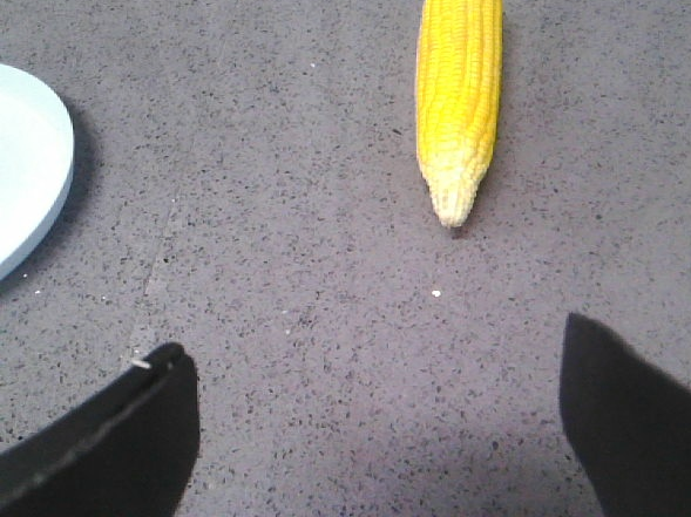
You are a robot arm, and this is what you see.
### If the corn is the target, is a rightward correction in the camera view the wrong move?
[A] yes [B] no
[B] no

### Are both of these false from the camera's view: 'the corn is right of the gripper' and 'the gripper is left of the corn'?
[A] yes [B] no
[B] no

